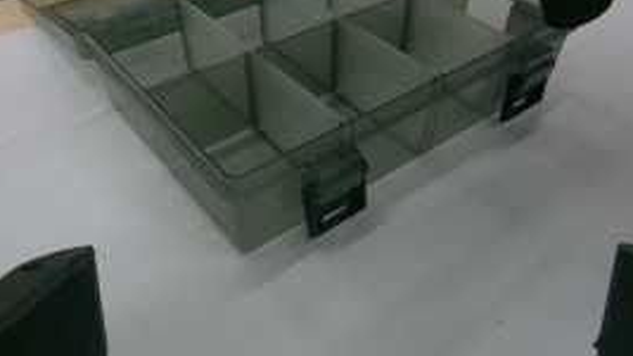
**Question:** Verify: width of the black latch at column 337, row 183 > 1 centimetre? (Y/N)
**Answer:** Y

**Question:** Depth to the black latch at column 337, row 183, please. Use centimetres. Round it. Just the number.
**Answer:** 19

